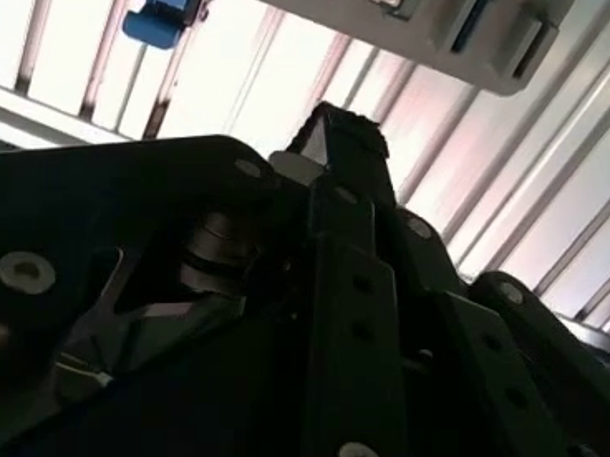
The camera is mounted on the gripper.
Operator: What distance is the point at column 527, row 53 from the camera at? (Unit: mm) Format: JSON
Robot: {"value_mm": 333}
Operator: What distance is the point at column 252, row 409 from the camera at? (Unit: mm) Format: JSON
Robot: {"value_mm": 75}
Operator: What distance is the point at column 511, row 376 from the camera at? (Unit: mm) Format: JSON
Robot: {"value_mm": 89}
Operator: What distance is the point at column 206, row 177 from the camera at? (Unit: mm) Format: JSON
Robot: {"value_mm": 105}
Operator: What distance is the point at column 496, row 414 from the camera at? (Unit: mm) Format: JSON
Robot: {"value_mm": 81}
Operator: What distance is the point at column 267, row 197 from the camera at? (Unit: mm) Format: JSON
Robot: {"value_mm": 109}
